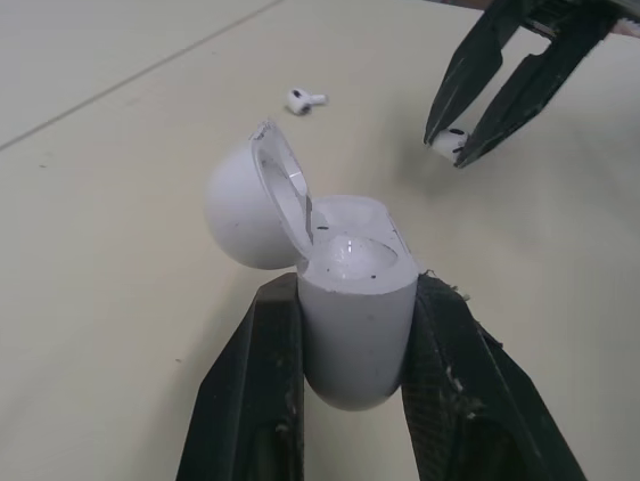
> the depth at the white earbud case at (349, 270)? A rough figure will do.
7 cm
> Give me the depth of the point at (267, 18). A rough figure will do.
44 cm
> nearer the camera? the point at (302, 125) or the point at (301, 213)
the point at (301, 213)
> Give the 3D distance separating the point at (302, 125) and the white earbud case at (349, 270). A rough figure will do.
22 cm
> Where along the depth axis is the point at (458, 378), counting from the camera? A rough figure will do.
6 cm
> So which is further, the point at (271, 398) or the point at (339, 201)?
the point at (339, 201)
